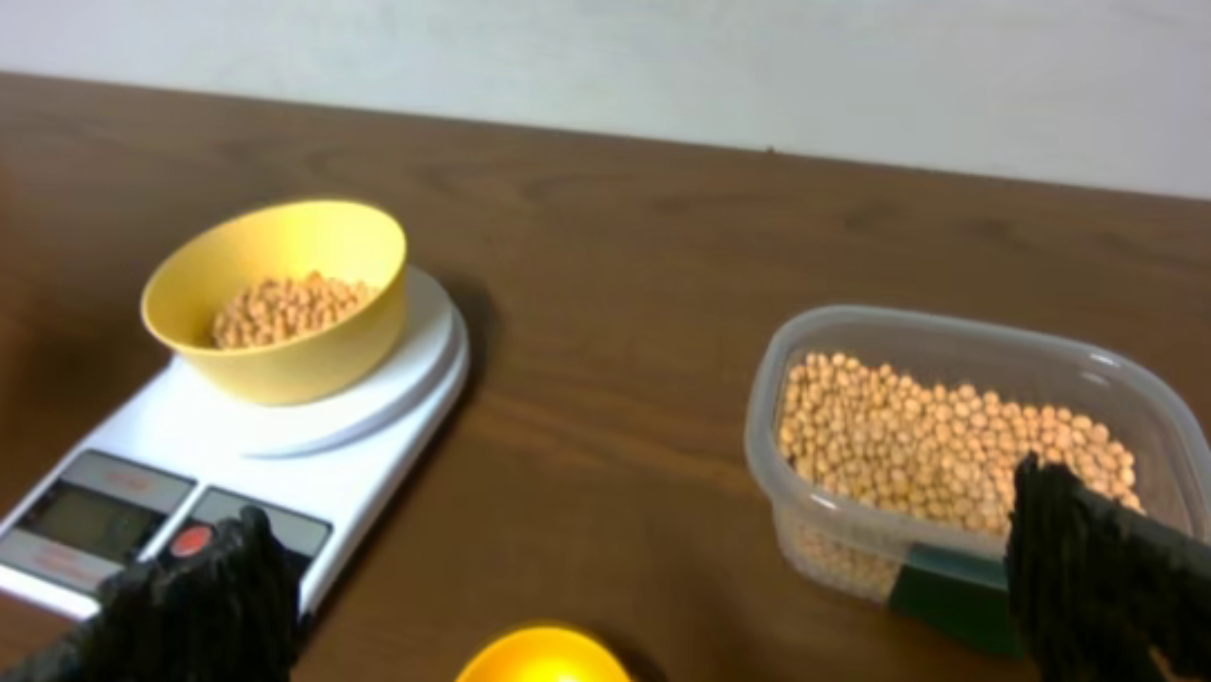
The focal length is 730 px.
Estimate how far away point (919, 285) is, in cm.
45.2
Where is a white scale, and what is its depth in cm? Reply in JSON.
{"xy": [195, 452], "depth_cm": 33.0}
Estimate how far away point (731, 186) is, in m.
0.553
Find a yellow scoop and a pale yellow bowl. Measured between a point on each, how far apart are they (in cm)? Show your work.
Yellow scoop: pixel (544, 669), depth ≈ 24.7 cm
Pale yellow bowl: pixel (340, 238), depth ≈ 38.2 cm
Difference across the image ≈ 20.0 cm
Depth difference = 38.2 − 24.7 = 13.5 cm
Straight-line distance = √(difference across the image² + depth difference²) = √(20.0² + 13.5²) = 24.1 cm
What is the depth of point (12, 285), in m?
0.481
